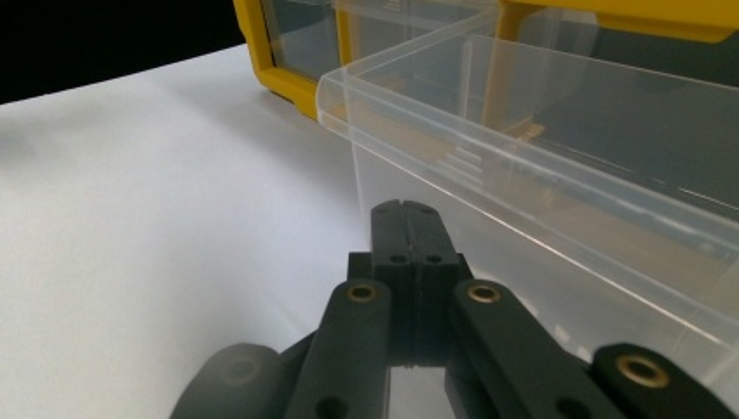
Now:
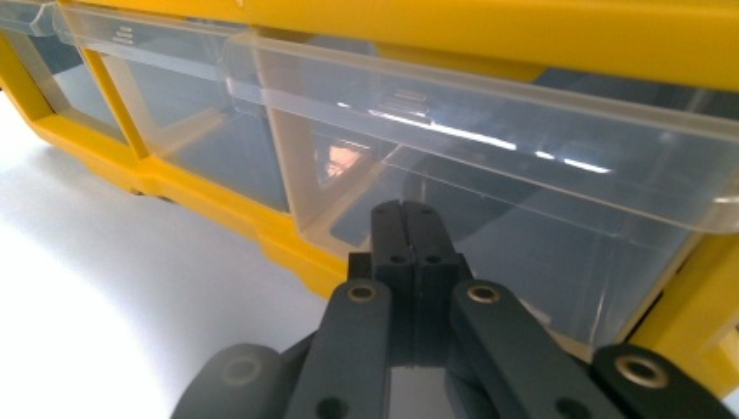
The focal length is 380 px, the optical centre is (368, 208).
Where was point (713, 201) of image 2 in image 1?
out of view
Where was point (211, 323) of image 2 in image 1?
hidden
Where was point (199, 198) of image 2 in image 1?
hidden
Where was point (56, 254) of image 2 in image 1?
[286, 158]
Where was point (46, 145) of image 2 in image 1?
[260, 90]
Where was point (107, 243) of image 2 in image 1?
[319, 156]
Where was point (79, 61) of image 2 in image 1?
[320, 25]
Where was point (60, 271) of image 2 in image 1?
[291, 168]
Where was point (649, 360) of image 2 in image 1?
on the gripper
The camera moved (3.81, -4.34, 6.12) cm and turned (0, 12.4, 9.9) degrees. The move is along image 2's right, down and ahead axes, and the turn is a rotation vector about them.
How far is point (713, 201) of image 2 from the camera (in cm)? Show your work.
In image 1: out of view, so can't triangulate
Depth ~ 5.4 cm
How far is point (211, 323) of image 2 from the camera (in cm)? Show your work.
In image 1: hidden, so can't triangulate
Depth ~ 15.5 cm
